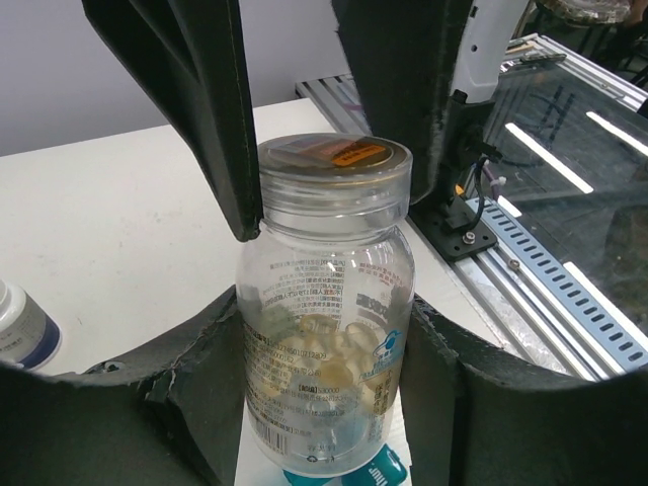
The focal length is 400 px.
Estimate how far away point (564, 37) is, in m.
1.732
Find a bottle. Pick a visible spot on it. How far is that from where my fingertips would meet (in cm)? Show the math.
Where the fingertips would meet: at (324, 295), depth ≈ 14.9 cm
Bottle: at (325, 277), depth ≈ 9.2 cm
Forward = object depth - fingertip depth = 9.2 - 14.9 = -5.7 cm
Right of the fingertips ≈ 0.0 cm
Down from the fingertips ≈ -1.1 cm
Distance = sqrt(forward^2 + right^2 + down^2) = sqrt((-5.7)^2 + 0.0^2 + (-1.1)^2) = 5.8 cm
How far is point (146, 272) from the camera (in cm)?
39.1
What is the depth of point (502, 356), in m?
0.083
